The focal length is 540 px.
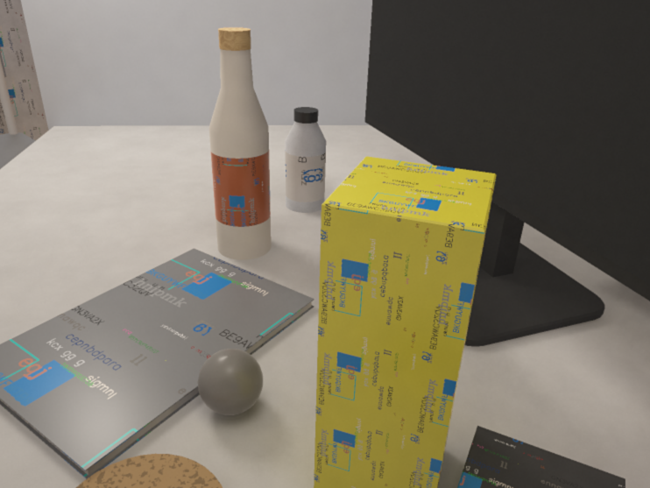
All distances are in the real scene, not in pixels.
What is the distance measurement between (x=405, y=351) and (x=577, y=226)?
23.8 cm

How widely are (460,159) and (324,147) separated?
18.7 centimetres

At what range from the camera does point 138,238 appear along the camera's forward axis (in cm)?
61.9

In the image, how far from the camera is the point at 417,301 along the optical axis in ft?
0.777

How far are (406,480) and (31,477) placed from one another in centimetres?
23.2

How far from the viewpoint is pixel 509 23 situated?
457 millimetres

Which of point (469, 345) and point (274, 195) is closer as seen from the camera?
point (469, 345)

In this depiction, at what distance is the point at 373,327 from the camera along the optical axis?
0.251 meters

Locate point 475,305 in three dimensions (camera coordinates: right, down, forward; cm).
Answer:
(13.9, 5.7, 49.9)

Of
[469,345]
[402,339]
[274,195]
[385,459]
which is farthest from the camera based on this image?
[274,195]

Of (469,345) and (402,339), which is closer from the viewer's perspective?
(402,339)

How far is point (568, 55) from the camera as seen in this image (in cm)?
40.2

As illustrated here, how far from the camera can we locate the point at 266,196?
1.862ft

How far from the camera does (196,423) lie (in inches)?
14.80

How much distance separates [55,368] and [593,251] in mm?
418

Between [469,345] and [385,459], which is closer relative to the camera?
[385,459]

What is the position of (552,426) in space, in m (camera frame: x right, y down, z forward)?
(0.162, 0.130, 0.384)

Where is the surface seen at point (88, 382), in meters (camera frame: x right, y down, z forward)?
(-0.175, 0.102, 0.396)

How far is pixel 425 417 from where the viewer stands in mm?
264

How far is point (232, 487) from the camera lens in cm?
33.1

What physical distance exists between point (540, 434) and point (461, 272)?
0.710 ft

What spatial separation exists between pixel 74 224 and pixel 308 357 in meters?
0.374

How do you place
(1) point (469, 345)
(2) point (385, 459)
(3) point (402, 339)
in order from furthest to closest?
(1) point (469, 345)
(2) point (385, 459)
(3) point (402, 339)
